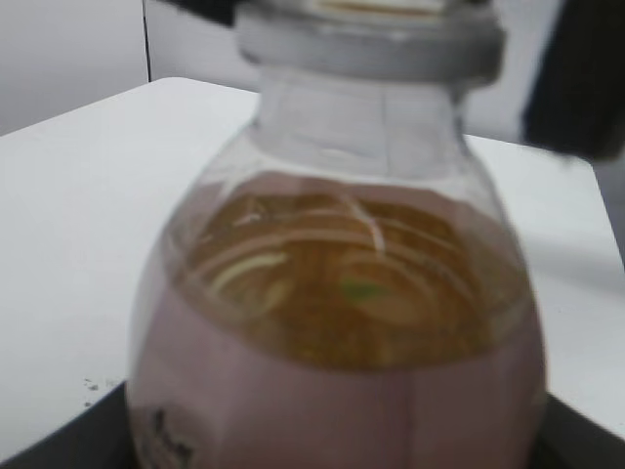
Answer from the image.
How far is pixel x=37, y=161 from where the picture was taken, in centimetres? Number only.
45.7
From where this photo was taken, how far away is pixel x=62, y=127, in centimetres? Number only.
52.9
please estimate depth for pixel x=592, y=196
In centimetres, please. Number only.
48.4
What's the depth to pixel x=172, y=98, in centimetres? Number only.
64.1
